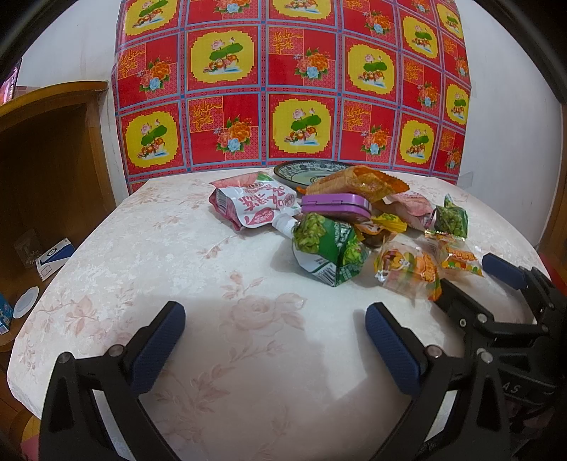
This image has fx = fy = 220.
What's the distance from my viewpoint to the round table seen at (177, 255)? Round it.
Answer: ~16 cm
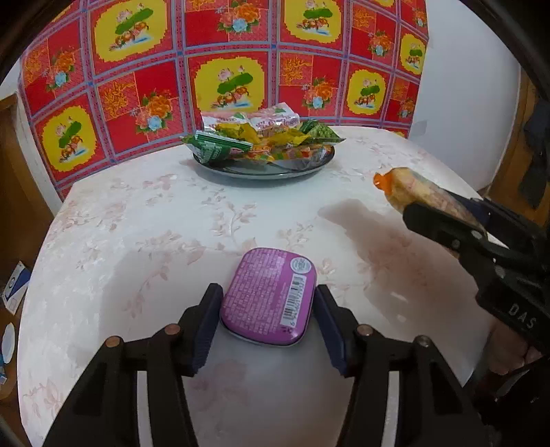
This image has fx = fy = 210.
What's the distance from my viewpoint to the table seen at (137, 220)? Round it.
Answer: ~17 cm
